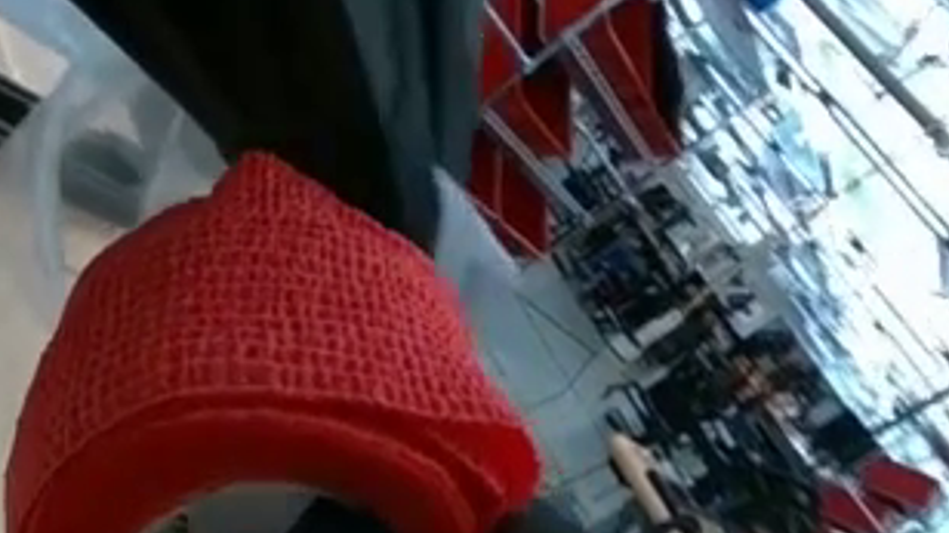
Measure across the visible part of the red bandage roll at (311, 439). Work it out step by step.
True size ≈ 5.2 cm
Edges: (17, 434), (531, 444)
Size in pixels = √((531 − 17)² + (444 − 434)²) = 514 px
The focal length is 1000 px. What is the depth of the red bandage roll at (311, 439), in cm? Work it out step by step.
Distance from the camera = focal length × true size / size in pixels = 1000 × 5.2 / 514 = 10.1 cm
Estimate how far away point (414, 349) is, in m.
0.101
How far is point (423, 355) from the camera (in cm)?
10.0
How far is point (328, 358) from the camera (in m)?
0.096
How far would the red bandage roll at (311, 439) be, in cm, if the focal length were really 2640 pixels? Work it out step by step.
Distance from the camera = focal length × true size / size in pixels = 2640 × 5.2 / 514 = 26.7 cm
